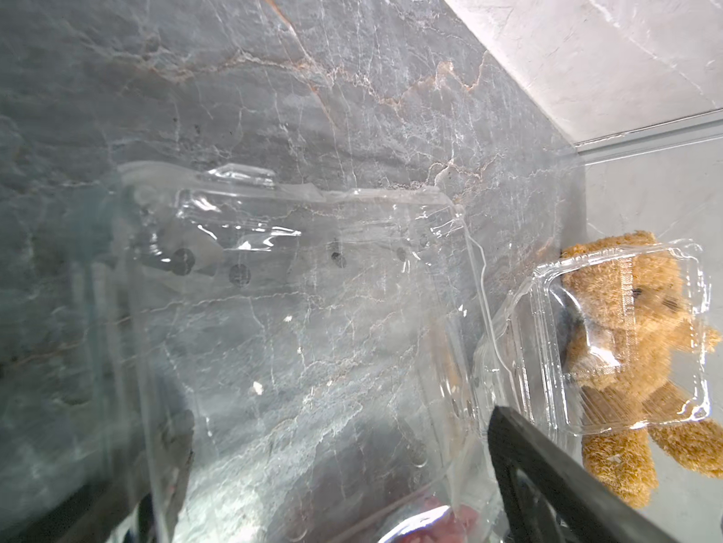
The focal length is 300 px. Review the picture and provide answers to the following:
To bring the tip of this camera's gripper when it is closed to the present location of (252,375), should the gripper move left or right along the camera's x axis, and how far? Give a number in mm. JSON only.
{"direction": "left", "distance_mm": 35}

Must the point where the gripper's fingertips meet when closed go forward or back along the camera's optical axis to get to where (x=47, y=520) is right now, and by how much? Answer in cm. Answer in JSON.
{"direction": "back", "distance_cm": 4.2}

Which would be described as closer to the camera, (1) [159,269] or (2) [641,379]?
(1) [159,269]

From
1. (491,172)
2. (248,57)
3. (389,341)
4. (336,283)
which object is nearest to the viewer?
(248,57)

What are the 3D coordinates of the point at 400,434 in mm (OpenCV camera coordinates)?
(21, 86, 177)

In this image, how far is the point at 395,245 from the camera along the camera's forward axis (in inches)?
6.86

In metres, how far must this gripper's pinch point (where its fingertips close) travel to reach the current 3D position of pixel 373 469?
0.081

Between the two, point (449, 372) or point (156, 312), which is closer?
point (156, 312)

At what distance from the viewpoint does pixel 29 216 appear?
0.070 metres

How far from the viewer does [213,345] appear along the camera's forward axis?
0.103 meters

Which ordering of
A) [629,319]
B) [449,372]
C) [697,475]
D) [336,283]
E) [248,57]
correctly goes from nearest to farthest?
[248,57], [336,283], [449,372], [629,319], [697,475]

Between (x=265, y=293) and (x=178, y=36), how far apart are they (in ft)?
0.284

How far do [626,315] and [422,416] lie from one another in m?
0.353

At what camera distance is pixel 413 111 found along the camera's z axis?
7.38 inches

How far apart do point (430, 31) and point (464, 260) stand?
0.490ft

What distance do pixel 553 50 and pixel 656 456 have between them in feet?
2.106

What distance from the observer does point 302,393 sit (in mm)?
129

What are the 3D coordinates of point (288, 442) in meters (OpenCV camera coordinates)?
(-0.030, 0.065, 0.125)

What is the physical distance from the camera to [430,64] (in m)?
0.201

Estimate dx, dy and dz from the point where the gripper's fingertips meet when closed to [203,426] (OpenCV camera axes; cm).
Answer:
(-4.8, 0.2, 0.4)

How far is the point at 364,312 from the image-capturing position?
156mm

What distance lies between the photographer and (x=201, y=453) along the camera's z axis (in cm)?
10.1

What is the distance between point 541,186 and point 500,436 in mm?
356

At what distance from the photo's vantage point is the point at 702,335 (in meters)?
0.432

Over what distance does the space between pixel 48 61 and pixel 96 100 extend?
0.012m

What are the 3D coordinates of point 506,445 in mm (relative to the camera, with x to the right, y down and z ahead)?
(42, 47, 93)
